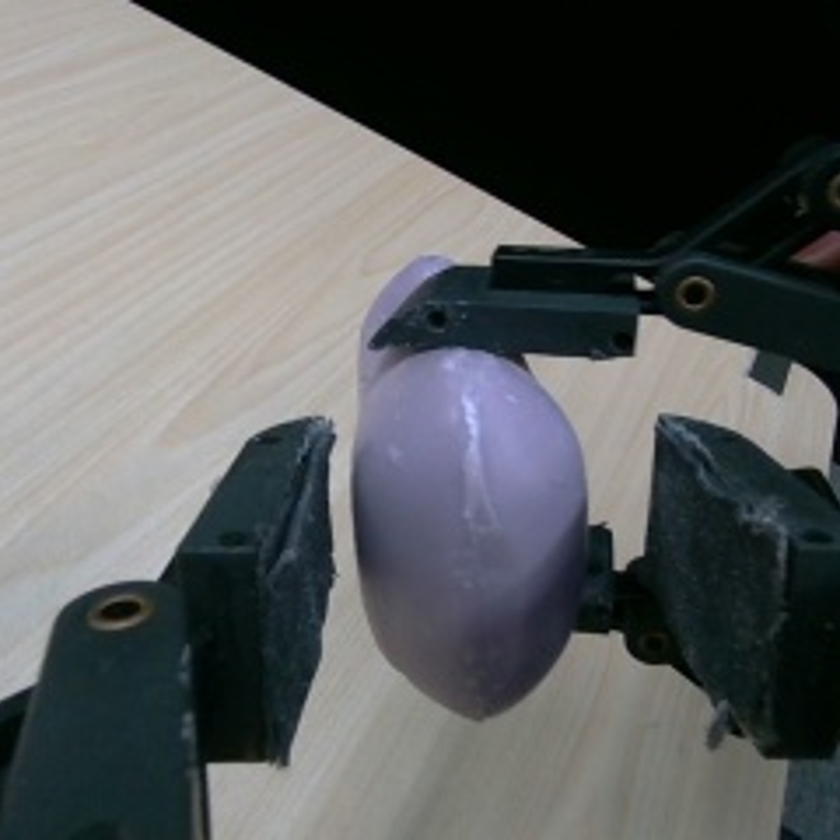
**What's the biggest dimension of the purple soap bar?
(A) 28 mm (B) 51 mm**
(B)

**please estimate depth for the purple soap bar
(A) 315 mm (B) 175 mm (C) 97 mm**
(C)

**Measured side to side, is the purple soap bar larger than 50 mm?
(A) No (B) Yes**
(A)

